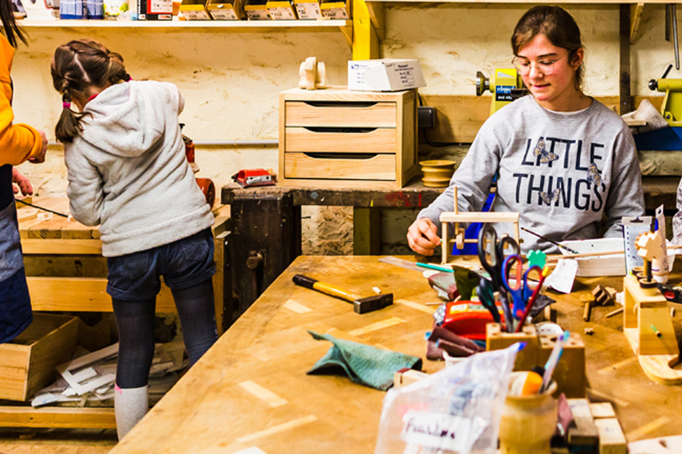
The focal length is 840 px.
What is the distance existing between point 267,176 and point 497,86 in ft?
3.08

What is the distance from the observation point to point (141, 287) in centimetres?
280

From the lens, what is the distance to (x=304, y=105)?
3.07 m

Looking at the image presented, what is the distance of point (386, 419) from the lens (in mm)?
1084

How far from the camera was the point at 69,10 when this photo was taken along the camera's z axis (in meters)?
3.52

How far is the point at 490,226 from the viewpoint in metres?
1.54

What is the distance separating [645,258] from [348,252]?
2349 mm

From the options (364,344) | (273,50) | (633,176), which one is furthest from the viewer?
(273,50)

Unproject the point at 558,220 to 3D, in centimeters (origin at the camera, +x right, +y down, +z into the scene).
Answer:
(64, -2, 242)

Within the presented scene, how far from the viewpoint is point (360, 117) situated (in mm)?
3044

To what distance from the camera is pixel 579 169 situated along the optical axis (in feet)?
7.94

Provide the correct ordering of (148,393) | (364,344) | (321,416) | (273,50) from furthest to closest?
(273,50)
(148,393)
(364,344)
(321,416)

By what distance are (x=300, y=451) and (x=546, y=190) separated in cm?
150

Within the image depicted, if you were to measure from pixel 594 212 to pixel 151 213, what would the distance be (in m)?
1.38

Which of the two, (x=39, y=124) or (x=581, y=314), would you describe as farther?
(x=39, y=124)

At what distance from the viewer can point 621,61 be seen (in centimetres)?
344

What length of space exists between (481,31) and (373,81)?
76cm

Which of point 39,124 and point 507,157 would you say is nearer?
point 507,157

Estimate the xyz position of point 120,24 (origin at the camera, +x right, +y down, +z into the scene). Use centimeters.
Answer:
(-88, -82, 345)

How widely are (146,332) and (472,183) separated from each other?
46.5 inches

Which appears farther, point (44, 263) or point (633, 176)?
point (44, 263)

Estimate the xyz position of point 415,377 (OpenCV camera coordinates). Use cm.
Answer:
(11, 23, 128)

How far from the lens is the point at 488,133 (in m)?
2.54
